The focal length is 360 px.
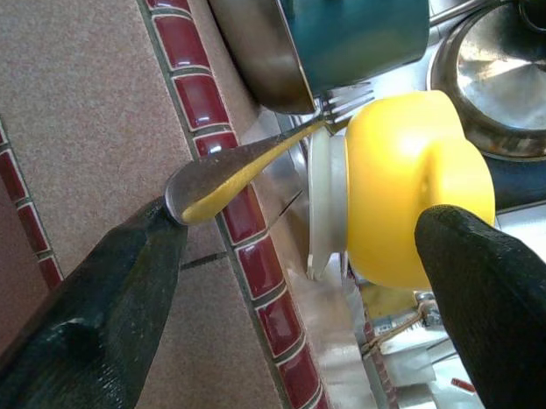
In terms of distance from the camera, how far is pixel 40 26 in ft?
0.385

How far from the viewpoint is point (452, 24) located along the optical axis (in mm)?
607

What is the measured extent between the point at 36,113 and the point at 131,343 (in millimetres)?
100

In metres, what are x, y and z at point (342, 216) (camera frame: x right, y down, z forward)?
(0.033, 0.006, 0.168)

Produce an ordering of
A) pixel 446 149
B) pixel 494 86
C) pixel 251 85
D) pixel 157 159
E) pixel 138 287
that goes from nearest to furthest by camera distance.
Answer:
pixel 138 287 → pixel 157 159 → pixel 446 149 → pixel 251 85 → pixel 494 86

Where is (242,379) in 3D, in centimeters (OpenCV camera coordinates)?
(-1.1, 6.1, 12.3)

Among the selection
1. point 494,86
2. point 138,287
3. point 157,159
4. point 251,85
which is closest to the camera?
point 138,287

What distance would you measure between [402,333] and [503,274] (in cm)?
64.8

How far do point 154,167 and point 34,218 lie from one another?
2.07 inches

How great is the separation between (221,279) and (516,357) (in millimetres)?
82

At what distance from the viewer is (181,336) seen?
12.5 cm

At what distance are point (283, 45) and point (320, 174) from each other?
5.9 cm

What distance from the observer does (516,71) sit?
21.43 inches

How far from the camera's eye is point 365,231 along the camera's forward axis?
0.166 m

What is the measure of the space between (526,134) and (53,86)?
63.1cm

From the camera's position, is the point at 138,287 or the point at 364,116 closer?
the point at 138,287

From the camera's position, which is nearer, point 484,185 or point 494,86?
point 484,185

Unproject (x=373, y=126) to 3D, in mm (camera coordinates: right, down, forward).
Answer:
(50, -39, 176)

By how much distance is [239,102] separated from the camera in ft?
0.517

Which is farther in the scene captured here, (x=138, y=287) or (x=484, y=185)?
(x=484, y=185)

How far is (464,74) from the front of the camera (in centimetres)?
56.8

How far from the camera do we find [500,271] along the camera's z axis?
0.067 meters

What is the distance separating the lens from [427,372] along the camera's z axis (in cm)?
66.3
